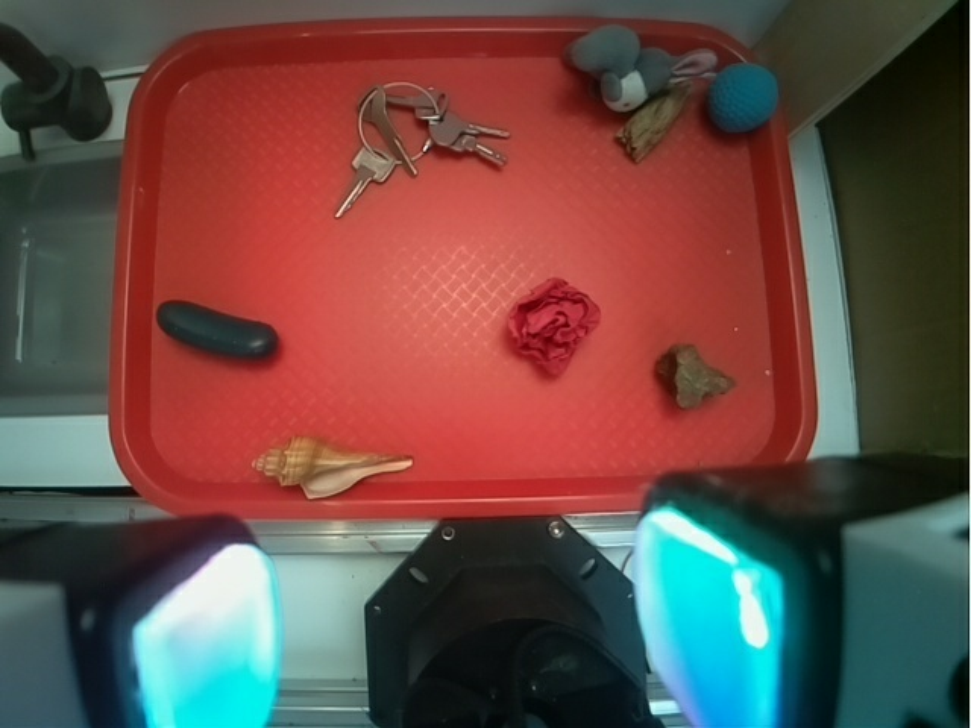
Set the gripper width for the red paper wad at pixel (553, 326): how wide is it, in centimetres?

4.2 cm

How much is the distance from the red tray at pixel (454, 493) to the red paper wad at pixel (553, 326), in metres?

0.106 m

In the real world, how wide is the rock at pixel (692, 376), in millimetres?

25 mm

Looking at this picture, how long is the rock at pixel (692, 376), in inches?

1.4 in

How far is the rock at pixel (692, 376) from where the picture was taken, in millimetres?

267 mm

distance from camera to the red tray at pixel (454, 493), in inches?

11.0 in

